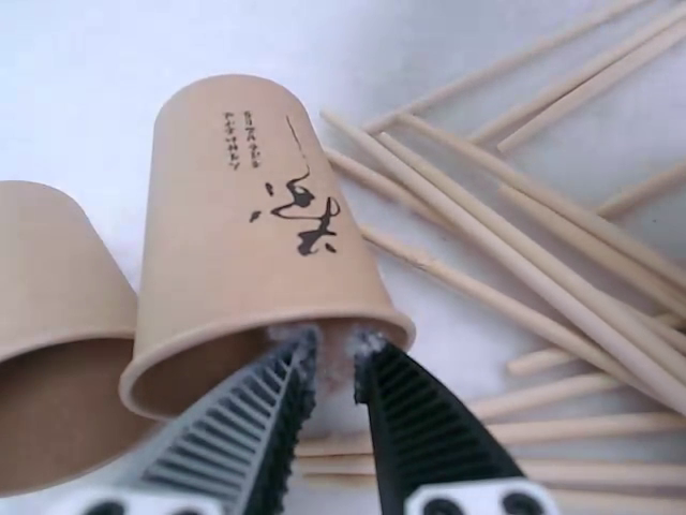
Input: So how far away from us is the spot at <180, 303> in this picture? Roughly is fine.
Output: 10 centimetres
Input: Is the camera more than 30 centimetres away from the spot at <677, 458>?
Output: nope
Input: what's the gap in depth from the spot at <291, 351> to the spot at <162, 47>
Roughly is fine.
Output: 8 centimetres
Input: Which of the spot at <437, 50> or the spot at <647, 361> is the shorter distance from the camera?
Output: the spot at <647, 361>
